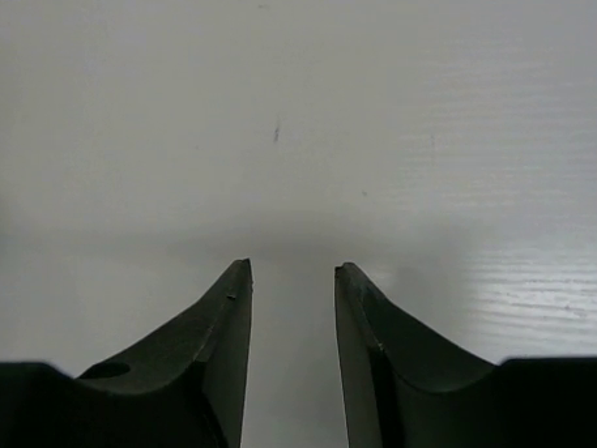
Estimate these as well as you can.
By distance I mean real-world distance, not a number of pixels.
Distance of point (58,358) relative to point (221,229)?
around 11.6cm
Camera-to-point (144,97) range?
around 28.8cm
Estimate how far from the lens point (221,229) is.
around 26.6cm
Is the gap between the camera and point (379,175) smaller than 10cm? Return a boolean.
false
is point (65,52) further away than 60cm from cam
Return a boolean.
false
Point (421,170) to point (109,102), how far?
around 18.1cm
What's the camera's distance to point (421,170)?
around 24.4cm
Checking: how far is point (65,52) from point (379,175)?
around 20.6cm
